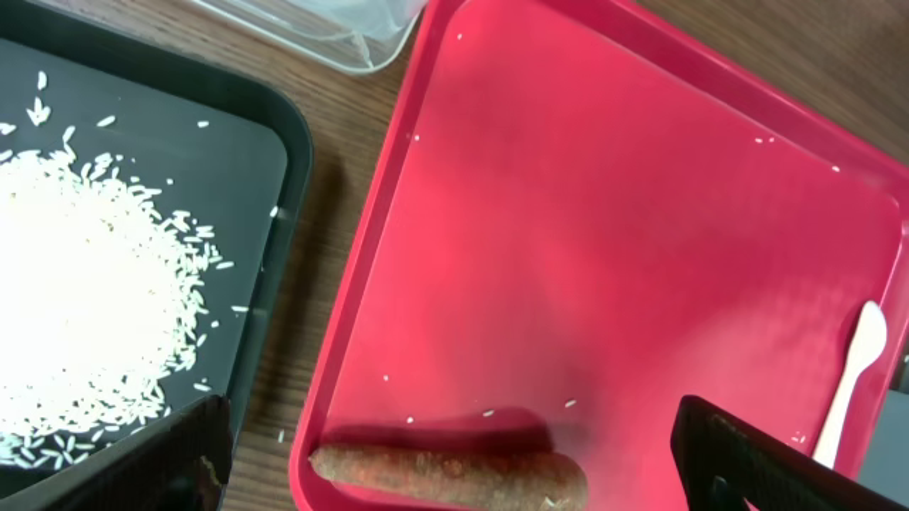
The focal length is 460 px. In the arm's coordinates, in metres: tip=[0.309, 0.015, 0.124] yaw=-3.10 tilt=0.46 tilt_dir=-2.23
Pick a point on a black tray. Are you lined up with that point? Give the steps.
Black tray: pixel (237, 163)
Going straight down, the gripper lands at: (368, 294)
Error right in the image ≈ -0.056 m
Error up in the image ≈ 0.060 m
Image right, in the arm's axes = (cos(yaw), sin(yaw)) = (cos(-3.10), sin(-3.10)) = (-0.999, -0.042)
Image up, in the arm's axes = (-sin(yaw), cos(yaw)) = (0.042, -0.999)
Move = error right * image right + error up * image up = -0.056 * (-0.999, -0.042) + 0.060 * (0.042, -0.999) = (0.058, -0.058) m
Target = tip + move = (0.309, 0.015) + (0.058, -0.058) = (0.367, -0.043) m
Distance to move = sqrt(0.058^2 + (-0.058)^2) = 0.082 m
Lined up (within 0.02 m)? 0.082 >= 0.02, so no
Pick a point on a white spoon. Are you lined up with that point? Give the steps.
White spoon: pixel (869, 339)
Going straight down, the gripper lands at: (368, 294)
Error right in the image ≈ 0.364 m
Error up in the image ≈ -0.051 m
Image right, in the arm's axes = (cos(yaw), sin(yaw)) = (cos(-3.10), sin(-3.10)) = (-0.999, -0.042)
Image up, in the arm's axes = (-sin(yaw), cos(yaw)) = (0.042, -0.999)
Move = error right * image right + error up * image up = 0.364 * (-0.999, -0.042) + (-0.051) * (0.042, -0.999) = (-0.366, 0.036) m
Target = tip + move = (0.309, 0.015) + (-0.366, 0.036) = (-0.057, 0.051) m
Distance to move = sqrt((-0.366)^2 + 0.036^2) = 0.368 m
Lined up (within 0.02 m)? 0.368 >= 0.02, so no
